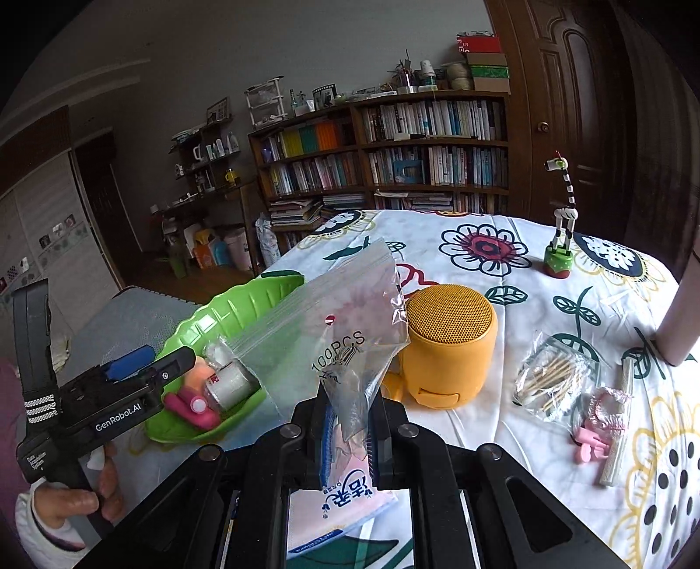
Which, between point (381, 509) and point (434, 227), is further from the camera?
point (434, 227)

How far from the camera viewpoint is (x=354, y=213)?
0.589 metres

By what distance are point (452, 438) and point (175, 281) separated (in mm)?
2944

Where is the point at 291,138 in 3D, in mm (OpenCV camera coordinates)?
(-394, -1112, 1476)

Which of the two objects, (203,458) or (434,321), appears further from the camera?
(434,321)

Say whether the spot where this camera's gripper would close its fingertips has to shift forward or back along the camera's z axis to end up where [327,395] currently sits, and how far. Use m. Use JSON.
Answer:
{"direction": "back", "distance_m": 0.030}

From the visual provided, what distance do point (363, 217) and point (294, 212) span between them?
1.330 m

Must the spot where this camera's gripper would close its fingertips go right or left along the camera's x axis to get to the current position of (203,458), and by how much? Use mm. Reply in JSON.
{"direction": "left", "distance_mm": 44}

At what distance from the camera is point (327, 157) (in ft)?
4.807

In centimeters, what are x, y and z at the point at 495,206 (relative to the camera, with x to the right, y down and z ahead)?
(75.4, -53.6, 120.7)

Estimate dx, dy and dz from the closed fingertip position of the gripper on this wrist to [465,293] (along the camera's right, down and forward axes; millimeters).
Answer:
(80, -47, 51)

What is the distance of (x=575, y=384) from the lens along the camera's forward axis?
0.569ft

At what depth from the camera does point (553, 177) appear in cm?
105.3

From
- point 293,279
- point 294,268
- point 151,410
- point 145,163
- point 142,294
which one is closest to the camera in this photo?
point 151,410

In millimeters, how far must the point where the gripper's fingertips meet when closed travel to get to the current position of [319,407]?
40

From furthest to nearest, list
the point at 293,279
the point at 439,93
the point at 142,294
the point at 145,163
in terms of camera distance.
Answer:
the point at 145,163
the point at 142,294
the point at 439,93
the point at 293,279

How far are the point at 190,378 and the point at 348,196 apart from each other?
1.514m

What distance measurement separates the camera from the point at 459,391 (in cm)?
17.4

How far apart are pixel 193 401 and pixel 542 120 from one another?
171.3 cm

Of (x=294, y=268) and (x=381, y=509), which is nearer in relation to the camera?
(x=381, y=509)

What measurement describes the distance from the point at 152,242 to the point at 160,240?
14.16 inches

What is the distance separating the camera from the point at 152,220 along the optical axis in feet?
9.441

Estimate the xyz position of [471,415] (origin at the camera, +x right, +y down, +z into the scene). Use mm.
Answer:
(96, 86, 190)

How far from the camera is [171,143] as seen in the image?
1993 millimetres

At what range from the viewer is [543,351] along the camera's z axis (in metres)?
0.211

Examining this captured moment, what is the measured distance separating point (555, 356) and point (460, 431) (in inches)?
4.75

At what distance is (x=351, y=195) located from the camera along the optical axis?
1521 mm
